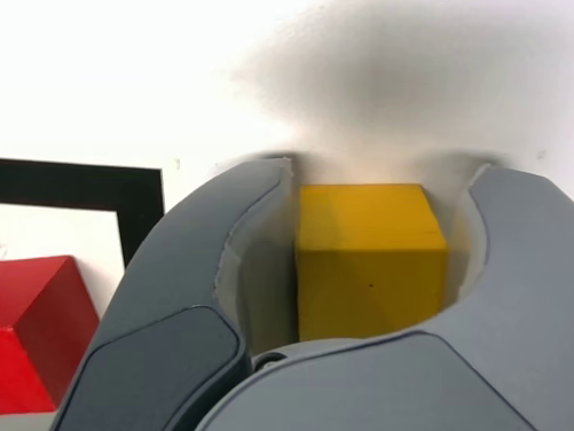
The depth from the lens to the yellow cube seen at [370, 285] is 123 millimetres.
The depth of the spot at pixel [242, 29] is 129 millimetres.
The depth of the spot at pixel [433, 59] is 130 millimetres.
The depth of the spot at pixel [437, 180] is 149 millimetres.
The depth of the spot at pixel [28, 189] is 159 millimetres.
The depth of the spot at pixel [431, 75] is 133 millimetres.
